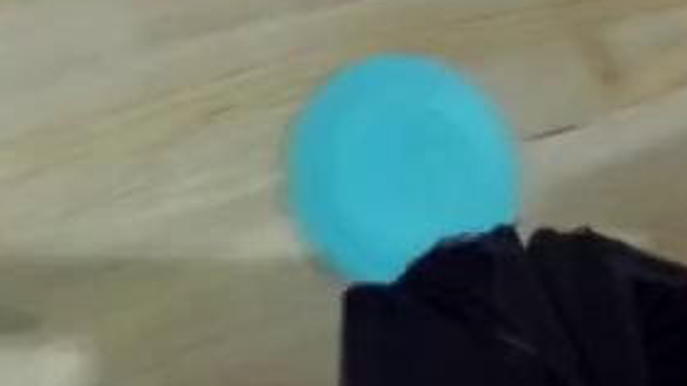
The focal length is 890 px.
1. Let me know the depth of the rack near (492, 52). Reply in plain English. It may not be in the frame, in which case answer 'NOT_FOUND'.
NOT_FOUND
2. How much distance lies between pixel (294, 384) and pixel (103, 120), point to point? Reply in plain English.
Around 0.144m.
